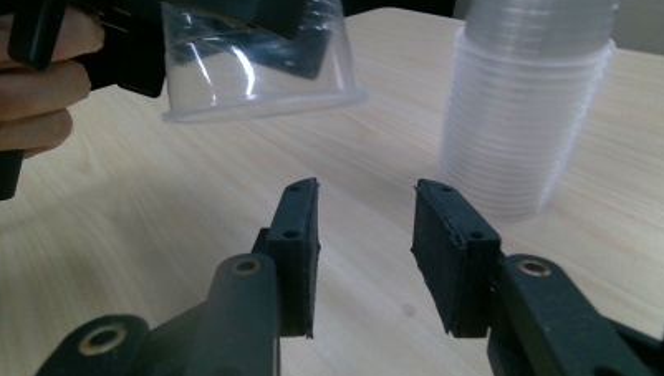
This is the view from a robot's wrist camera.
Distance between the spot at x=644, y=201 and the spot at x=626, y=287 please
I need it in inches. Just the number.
3.0
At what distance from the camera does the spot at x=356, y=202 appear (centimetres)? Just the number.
22.7
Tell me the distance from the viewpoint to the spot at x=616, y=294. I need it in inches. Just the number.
6.6
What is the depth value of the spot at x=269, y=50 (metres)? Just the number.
0.105
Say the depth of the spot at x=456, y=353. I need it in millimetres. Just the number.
149
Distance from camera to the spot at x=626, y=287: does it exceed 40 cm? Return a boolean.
false
